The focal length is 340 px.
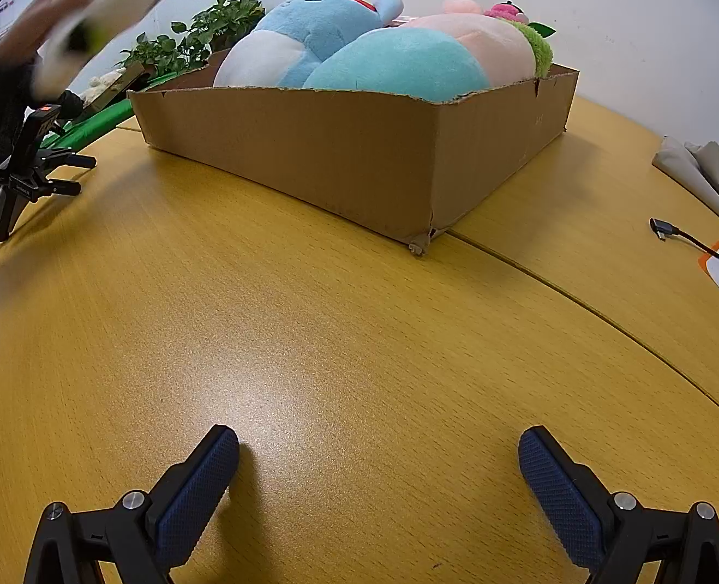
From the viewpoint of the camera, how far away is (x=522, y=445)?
94mm

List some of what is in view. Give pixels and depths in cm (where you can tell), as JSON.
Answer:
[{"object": "blue plush", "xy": [318, 25]}, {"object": "table", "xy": [357, 337], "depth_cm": 13.9}]

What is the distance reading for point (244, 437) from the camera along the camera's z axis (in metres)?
0.111

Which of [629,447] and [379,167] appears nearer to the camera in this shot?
[629,447]

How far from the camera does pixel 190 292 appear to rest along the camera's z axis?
16.4 centimetres

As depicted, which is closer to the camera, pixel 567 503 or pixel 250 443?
pixel 567 503

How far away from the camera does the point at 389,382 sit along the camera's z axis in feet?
0.406

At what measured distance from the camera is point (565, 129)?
329 mm

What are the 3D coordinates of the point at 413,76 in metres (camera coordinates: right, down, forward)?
(0.021, -0.095, 0.123)

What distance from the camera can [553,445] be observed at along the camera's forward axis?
80 mm

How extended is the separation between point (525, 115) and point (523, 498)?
0.224m

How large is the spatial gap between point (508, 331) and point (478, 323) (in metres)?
0.014

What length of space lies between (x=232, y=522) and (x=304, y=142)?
176mm

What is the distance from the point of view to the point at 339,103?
0.438 ft

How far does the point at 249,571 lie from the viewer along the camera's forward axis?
0.077 meters

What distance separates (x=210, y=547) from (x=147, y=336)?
108 mm

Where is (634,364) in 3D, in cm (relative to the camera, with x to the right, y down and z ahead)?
(13.2, 3.1, 11.8)

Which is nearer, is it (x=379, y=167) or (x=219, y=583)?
(x=219, y=583)
